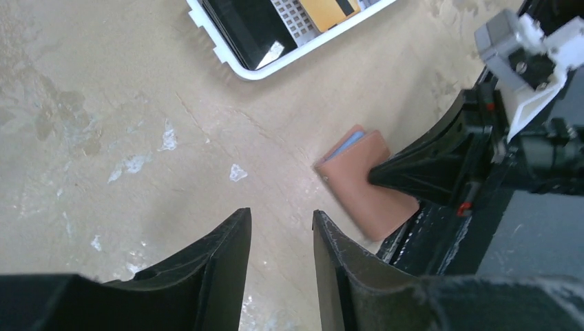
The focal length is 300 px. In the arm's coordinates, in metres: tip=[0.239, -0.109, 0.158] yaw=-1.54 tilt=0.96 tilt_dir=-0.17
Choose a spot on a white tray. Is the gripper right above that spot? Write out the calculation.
White tray: pixel (309, 39)
Where the gripper would land: (245, 205)
Error right in the image ≈ 0.057 m
Error up in the image ≈ 0.163 m
Image right, in the arm's axes = (cos(yaw), sin(yaw)) = (cos(-1.54), sin(-1.54)) = (0.031, -1.000)
Image up, in the arm's axes = (-sin(yaw), cos(yaw)) = (1.000, 0.031)
Move = error right × image right + error up × image up = 0.057 × (0.031, -1.000) + 0.163 × (1.000, 0.031) = (0.165, -0.052) m
Target = tip + move = (0.239, -0.109) + (0.165, -0.052) = (0.404, -0.161) m
Distance to move = √(0.165² + (-0.052)²) = 0.173 m
Lined up (within 0.02 m)? 0.173 ≥ 0.02, so no
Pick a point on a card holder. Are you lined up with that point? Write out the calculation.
Card holder: pixel (380, 208)
Where the gripper would land: (245, 205)
Error right in the image ≈ 0.149 m
Error up in the image ≈ -0.006 m
Image right, in the arm's axes = (cos(yaw), sin(yaw)) = (cos(-1.54), sin(-1.54)) = (0.031, -1.000)
Image up, in the arm's axes = (-sin(yaw), cos(yaw)) = (1.000, 0.031)
Move = error right × image right + error up × image up = 0.149 × (0.031, -1.000) + (-0.006) × (1.000, 0.031) = (-0.001, -0.149) m
Target = tip + move = (0.239, -0.109) + (-0.001, -0.149) = (0.238, -0.258) m
Distance to move = √((-0.001)² + (-0.149)²) = 0.149 m
Lined up (within 0.02 m)? 0.149 ≥ 0.02, so no
